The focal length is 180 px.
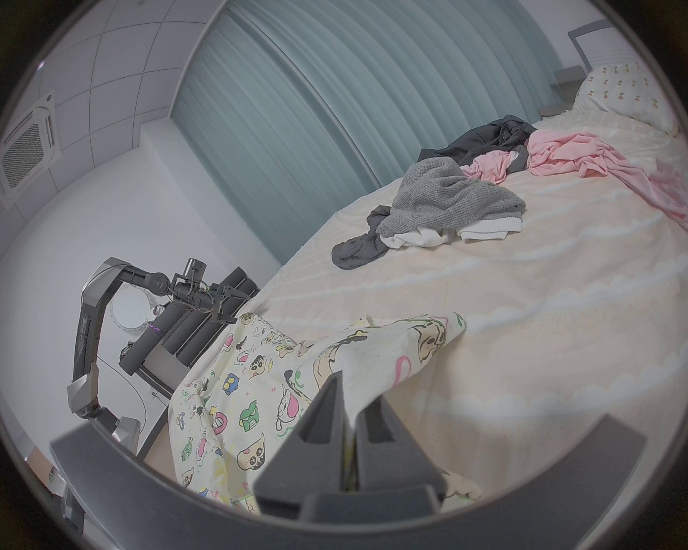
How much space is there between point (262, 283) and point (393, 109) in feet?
7.312

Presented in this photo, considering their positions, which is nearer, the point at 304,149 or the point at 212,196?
the point at 304,149

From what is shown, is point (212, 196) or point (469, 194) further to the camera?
point (212, 196)

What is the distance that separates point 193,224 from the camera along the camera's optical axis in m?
1.717

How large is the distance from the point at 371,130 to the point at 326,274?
4.050 feet

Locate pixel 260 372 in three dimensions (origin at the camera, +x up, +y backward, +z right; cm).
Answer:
(-14.9, -24.9, -12.7)

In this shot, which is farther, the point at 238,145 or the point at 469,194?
the point at 238,145

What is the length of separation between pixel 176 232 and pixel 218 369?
2144 millimetres

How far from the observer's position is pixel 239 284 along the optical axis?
2000mm

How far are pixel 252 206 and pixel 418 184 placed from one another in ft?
7.087

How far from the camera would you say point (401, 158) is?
1158mm

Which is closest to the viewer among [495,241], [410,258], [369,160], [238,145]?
[495,241]

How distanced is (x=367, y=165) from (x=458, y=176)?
1.225m

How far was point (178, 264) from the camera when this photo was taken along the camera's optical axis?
5.288 feet

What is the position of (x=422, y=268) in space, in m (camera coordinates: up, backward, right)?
(0.011, -0.246, 0.111)

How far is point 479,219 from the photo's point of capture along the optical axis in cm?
21.0

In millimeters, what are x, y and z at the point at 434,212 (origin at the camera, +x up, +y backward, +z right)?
(97, -257, 140)

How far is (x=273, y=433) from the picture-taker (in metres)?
0.150

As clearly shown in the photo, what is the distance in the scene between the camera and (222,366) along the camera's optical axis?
334 millimetres

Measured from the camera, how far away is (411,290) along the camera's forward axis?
22.5 cm

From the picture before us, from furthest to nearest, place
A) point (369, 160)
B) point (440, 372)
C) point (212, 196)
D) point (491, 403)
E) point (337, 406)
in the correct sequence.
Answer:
point (212, 196)
point (369, 160)
point (440, 372)
point (491, 403)
point (337, 406)

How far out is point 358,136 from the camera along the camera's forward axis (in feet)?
3.789

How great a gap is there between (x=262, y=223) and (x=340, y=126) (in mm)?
1431
